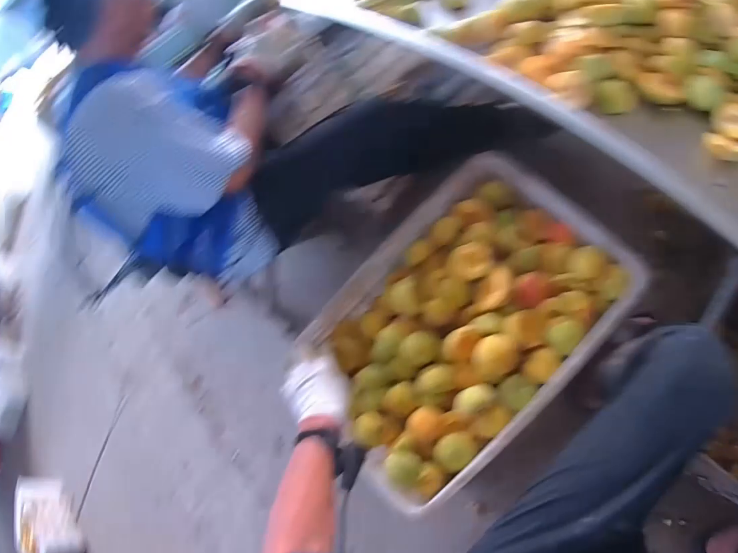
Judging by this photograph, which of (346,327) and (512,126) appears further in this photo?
(512,126)

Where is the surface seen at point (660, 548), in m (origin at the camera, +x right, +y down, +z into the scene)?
(0.553, 0.550, 0.531)

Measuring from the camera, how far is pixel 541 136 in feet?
2.988

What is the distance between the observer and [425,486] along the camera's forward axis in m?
0.543

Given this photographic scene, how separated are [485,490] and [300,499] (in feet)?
1.567

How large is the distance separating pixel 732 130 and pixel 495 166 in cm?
39.2

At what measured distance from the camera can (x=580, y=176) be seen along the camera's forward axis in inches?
33.61

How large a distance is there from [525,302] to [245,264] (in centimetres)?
51.0

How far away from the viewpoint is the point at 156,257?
29.70 inches

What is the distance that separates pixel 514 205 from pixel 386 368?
1.090ft

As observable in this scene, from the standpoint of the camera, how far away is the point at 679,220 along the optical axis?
678 mm

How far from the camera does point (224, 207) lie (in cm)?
71.1

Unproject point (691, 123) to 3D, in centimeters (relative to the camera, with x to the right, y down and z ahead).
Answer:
(43.1, -24.1, 42.0)

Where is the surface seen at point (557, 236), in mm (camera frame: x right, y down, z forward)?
(295, -69, 603)

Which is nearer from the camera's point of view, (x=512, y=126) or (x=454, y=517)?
(x=454, y=517)

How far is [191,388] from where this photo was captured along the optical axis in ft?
3.518

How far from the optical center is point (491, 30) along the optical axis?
558mm

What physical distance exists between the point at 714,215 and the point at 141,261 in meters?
0.943

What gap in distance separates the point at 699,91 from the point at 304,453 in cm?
71.1

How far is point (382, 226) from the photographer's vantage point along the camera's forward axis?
98.9 centimetres
